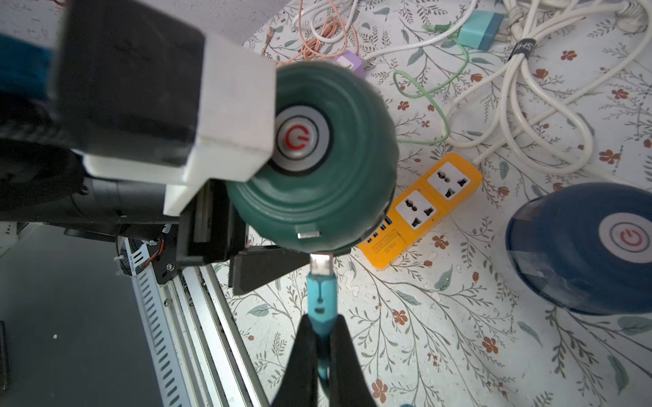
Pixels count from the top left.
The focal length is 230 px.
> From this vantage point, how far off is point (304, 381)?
Depth: 6.3 centimetres.
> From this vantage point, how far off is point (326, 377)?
Depth: 8.0 centimetres.
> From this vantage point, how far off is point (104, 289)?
Depth: 41.1 centimetres.
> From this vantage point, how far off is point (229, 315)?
Depth: 33.1 centimetres.
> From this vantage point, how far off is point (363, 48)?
Depth: 41.5 centimetres.
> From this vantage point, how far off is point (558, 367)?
Depth: 21.5 centimetres.
